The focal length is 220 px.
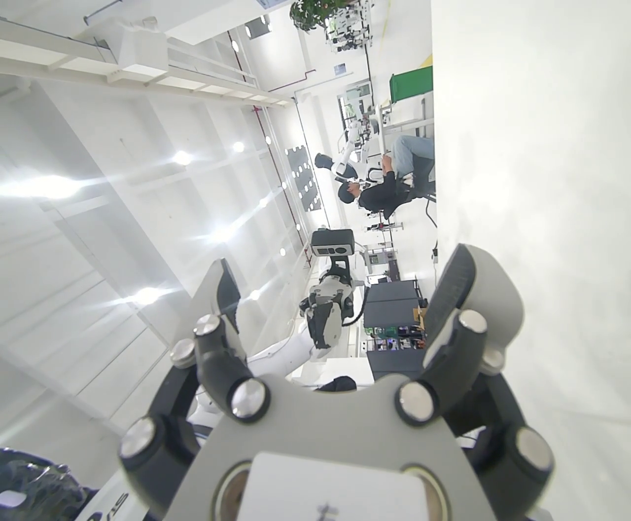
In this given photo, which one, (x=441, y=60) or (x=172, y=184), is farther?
(x=172, y=184)

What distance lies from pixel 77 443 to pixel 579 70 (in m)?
6.237

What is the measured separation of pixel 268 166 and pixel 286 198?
115.6cm

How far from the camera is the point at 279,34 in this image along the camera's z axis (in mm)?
5751

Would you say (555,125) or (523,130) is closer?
(555,125)

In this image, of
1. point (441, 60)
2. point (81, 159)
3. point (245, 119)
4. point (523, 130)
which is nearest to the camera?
point (523, 130)

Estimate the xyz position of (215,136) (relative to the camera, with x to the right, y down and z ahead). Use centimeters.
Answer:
(-305.8, -274.0, 562.8)

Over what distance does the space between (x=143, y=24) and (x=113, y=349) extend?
5814 mm

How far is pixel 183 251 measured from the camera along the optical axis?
15.832 feet

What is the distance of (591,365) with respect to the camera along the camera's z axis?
0.480 ft

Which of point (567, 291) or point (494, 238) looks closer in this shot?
point (567, 291)

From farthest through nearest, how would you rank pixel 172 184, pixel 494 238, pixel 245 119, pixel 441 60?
pixel 245 119
pixel 172 184
pixel 441 60
pixel 494 238

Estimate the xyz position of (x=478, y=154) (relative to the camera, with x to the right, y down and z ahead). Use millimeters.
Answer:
(170, -106, 259)

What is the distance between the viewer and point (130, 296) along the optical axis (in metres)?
4.145

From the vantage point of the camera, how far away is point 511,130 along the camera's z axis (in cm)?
19.5

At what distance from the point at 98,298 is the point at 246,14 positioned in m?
5.667

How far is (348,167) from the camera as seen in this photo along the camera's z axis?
270.1 centimetres

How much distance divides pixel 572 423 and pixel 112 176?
19.372 ft

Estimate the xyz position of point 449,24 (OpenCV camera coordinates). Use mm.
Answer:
(150, -285, 286)

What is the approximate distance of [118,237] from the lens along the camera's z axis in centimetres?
402.1

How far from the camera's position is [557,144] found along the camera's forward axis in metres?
0.150

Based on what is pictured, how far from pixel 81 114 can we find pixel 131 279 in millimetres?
2990

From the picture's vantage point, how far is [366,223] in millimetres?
6876
